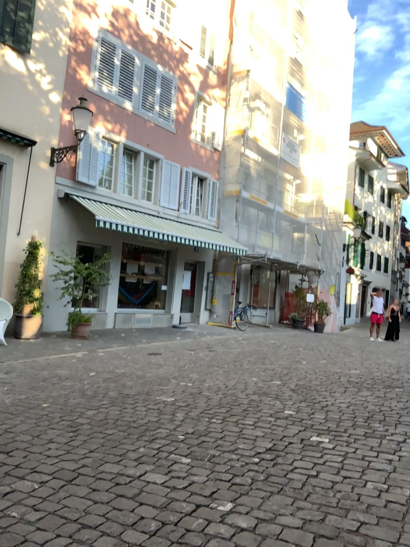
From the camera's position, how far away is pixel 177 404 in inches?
184

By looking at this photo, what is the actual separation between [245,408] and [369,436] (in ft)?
4.00

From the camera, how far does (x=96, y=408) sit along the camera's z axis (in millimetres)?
4453

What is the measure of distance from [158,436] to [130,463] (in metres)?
0.58

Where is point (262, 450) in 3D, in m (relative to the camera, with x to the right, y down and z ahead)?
(0.44, 1.38, 3.44)

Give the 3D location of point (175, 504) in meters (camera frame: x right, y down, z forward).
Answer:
(-0.16, 1.34, 2.58)

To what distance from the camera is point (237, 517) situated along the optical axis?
2.42 metres

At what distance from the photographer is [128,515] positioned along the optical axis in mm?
2461

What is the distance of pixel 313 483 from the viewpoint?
9.43 feet

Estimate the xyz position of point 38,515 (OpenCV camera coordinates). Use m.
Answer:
(-0.90, 1.34, 2.48)

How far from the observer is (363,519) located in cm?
239

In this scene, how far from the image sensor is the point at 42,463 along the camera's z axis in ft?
10.4

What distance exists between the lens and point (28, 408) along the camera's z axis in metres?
4.38

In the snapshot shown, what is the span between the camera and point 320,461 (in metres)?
3.25
